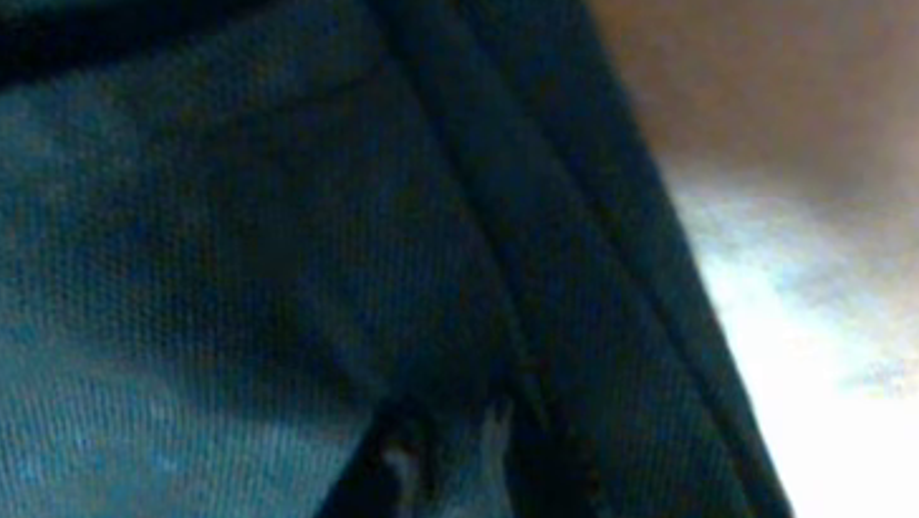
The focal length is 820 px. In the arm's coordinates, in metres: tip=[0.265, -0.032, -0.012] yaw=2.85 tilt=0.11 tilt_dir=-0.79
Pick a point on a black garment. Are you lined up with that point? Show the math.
Black garment: pixel (183, 319)
Going straight down, the gripper lands at: (450, 464)
Gap right in the picture ≈ -0.028 m
Gap up in the picture ≈ 0.021 m
Picture right, in the arm's axes = (cos(yaw), sin(yaw)) = (cos(2.85), sin(2.85)) = (-0.958, 0.287)
Picture up, in the arm's axes = (-sin(yaw), cos(yaw)) = (-0.287, -0.958)
Move = gap right × picture right + gap up × picture up = -0.028 × (-0.958, 0.287) + 0.021 × (-0.287, -0.958) = (0.021, -0.028) m
New position = tip + move = (0.265, -0.032) + (0.021, -0.028) = (0.286, -0.060) m
Distance to move = √(0.021² + (-0.028)²) = 0.035 m
Lined up (within 0.02 m)? 0.035 ≥ 0.02, so no
